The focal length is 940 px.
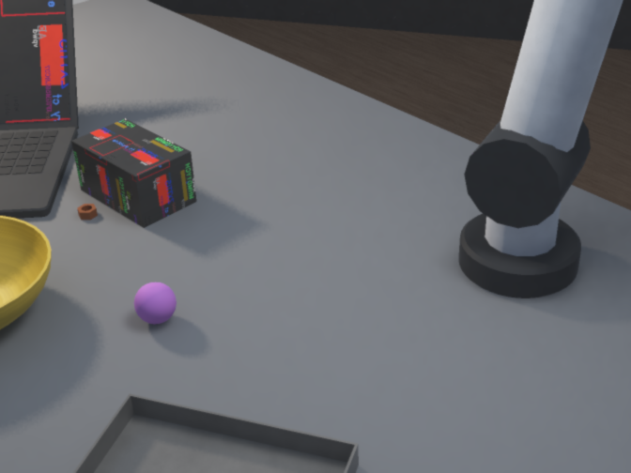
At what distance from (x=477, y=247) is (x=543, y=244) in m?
0.064

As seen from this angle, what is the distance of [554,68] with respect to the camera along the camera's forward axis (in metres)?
0.804

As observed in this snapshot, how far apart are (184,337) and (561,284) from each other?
0.368 meters

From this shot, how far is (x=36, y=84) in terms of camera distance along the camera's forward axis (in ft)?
4.063

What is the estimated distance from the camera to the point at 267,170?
1.151 m

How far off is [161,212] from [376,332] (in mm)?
311

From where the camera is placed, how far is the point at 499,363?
84.2 centimetres

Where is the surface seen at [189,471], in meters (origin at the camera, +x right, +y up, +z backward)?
(-0.099, -0.185, -0.742)

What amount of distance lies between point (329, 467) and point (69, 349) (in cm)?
28.5

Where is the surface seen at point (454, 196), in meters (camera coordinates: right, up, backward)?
(0.160, 0.046, -1.085)

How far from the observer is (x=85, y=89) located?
136.7 centimetres

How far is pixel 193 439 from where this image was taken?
771 millimetres

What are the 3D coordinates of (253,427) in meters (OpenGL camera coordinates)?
(-0.049, -0.154, -0.758)

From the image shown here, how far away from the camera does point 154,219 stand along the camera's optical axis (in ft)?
3.459

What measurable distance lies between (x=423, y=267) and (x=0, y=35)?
659 mm

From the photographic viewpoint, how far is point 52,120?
123.8cm

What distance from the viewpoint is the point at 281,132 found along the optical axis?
123.3 cm
